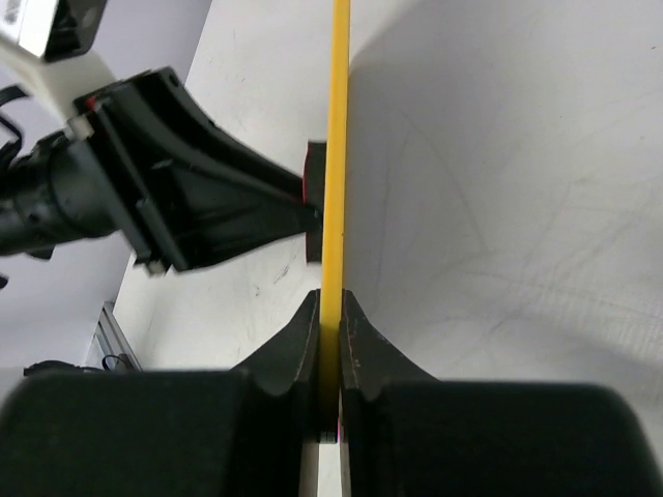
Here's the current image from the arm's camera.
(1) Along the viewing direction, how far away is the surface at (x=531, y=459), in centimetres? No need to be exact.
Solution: Estimated at 3 cm.
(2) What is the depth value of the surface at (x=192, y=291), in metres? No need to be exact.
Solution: The depth is 0.53 m.
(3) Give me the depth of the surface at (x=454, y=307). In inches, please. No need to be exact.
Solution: Its depth is about 10 in.
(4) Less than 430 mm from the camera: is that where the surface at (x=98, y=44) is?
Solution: no
